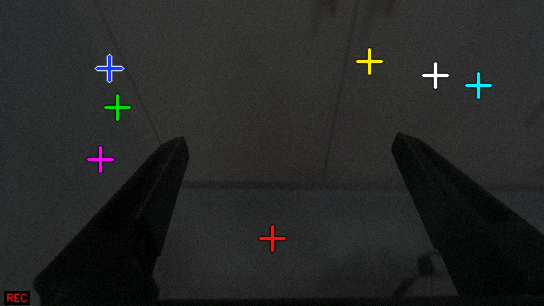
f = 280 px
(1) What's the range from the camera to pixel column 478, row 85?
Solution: Around 20.6 in.
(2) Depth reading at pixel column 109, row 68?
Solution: Around 19.1 in.
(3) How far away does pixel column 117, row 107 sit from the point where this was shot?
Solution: Around 20.2 in.
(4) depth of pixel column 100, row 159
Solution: Around 18.5 in.
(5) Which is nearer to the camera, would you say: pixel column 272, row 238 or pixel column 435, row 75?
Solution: Pixel column 435, row 75.
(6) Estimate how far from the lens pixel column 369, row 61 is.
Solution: Around 19.0 in.
